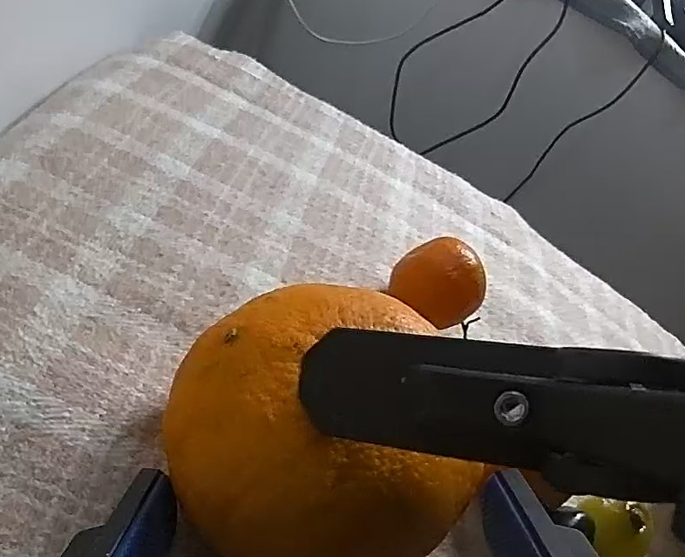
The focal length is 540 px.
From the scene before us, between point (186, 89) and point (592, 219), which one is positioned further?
point (592, 219)

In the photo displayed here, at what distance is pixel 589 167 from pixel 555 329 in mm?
393

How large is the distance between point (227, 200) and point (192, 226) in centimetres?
2.4

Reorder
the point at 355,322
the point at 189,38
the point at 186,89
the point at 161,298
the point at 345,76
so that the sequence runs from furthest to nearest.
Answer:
the point at 345,76 → the point at 189,38 → the point at 186,89 → the point at 161,298 → the point at 355,322

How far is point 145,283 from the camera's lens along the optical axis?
15.7 centimetres

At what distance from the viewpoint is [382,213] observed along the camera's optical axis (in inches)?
10.03

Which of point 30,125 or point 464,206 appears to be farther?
point 464,206

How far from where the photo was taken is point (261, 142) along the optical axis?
0.803ft

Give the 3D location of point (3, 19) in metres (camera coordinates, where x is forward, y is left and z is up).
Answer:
(0.147, 0.119, 0.097)

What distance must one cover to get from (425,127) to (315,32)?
0.515ft

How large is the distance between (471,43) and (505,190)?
7.49 inches

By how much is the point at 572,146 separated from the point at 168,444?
1.917 ft

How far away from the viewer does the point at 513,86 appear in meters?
0.52

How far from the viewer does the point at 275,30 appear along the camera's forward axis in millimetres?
537

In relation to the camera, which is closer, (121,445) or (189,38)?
(121,445)

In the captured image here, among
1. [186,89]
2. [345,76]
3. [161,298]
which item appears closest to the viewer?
[161,298]

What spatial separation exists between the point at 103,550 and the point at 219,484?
0.03 metres

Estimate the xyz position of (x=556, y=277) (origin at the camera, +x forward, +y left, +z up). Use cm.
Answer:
(31.6, -13.3, 0.3)

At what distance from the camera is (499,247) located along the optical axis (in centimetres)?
29.6

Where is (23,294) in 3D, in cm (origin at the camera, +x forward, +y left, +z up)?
(13.1, 8.9, -0.2)

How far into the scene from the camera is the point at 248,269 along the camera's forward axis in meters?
0.18

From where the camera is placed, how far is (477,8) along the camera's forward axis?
0.48m

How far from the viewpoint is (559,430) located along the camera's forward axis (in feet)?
0.21
